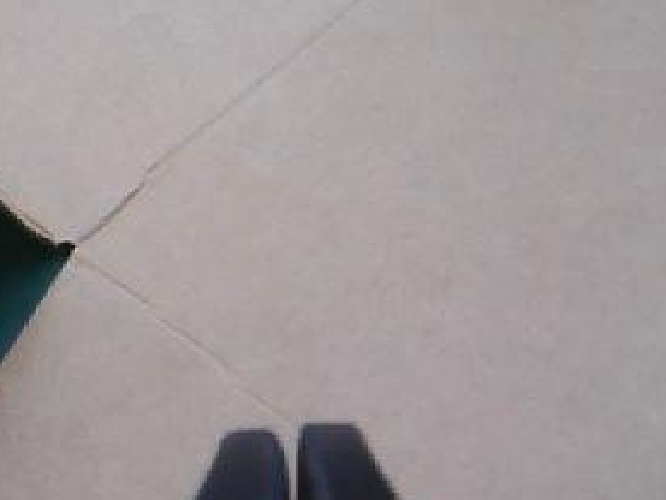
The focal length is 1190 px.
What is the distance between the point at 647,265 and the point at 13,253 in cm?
15.8

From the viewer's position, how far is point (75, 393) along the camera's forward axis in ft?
0.892

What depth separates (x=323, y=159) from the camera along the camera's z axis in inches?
12.24

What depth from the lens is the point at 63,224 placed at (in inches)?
11.56

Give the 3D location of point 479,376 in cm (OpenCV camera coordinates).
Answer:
(3.5, 3.0, 28.4)

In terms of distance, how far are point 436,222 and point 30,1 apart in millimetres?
130

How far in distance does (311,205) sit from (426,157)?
0.114 feet

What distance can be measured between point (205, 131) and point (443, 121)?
2.53 inches

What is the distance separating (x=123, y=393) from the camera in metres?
0.273

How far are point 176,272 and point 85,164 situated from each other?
40 mm

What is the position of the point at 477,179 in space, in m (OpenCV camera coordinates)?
(0.038, -0.019, 0.312)

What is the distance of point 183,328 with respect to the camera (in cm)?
28.3

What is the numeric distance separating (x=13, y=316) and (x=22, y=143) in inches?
1.98

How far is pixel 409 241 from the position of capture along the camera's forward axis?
0.986 feet

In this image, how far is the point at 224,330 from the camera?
0.284 m

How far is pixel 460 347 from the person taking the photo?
11.32 inches

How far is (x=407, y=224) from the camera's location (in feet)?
0.994

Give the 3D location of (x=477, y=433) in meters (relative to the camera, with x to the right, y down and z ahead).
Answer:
(0.033, 0.042, 0.277)
